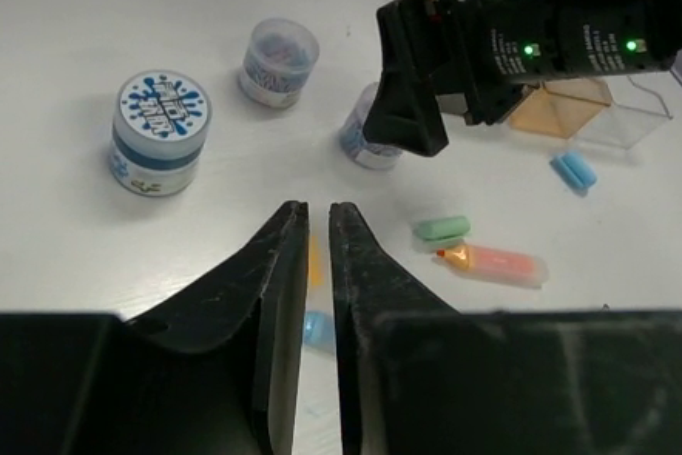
<question>What side-to-side motion aligns the claw with the salmon highlighter (millimetres)?</question>
<answer>About 144 mm to the right.</answer>
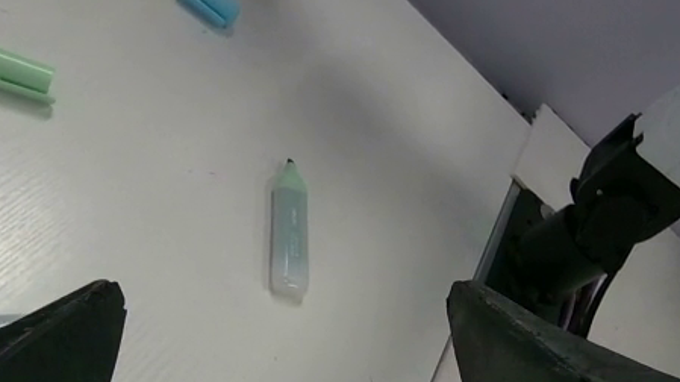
<question>What side-to-side motion aligns the claw with the blue cap at (206, 2) (millimetres)?</question>
<answer>About 68 mm to the left.</answer>
